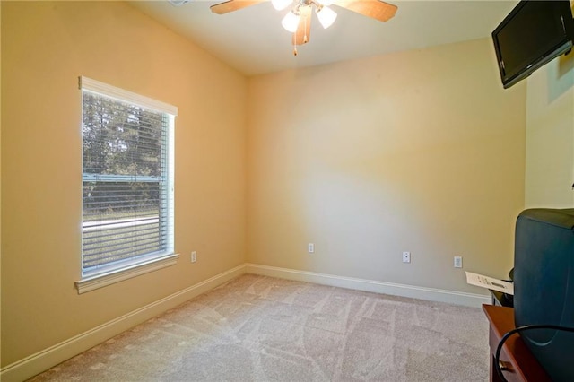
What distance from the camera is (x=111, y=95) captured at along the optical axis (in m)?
2.23

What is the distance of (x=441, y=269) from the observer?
2.99 m

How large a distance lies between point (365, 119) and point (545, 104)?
1.57m

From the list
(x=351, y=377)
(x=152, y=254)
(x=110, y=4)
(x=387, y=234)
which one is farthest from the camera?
(x=387, y=234)

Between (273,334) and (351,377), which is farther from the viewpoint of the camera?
(273,334)

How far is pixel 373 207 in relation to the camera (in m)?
3.26

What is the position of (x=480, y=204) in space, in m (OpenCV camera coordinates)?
(1.98, 0.14, 2.84)

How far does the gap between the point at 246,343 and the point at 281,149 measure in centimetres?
239

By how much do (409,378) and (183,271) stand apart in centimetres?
224

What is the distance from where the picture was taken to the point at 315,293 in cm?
319

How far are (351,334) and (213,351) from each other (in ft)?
3.62

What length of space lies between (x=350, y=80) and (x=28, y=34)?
2.90 m

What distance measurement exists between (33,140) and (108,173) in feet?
1.77

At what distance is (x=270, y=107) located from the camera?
12.5ft

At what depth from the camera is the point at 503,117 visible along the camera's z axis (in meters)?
2.74

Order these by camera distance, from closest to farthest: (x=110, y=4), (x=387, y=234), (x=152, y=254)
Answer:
(x=110, y=4), (x=152, y=254), (x=387, y=234)

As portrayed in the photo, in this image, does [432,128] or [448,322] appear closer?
[448,322]

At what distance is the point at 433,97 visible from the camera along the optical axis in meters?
3.00

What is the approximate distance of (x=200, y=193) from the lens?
10.3ft

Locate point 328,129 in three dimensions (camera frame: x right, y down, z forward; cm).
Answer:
(52, -77, 348)

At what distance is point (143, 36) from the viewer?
2.48 meters

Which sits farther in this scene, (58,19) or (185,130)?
(185,130)

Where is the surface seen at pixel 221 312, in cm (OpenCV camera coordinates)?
(-63, 117, 268)
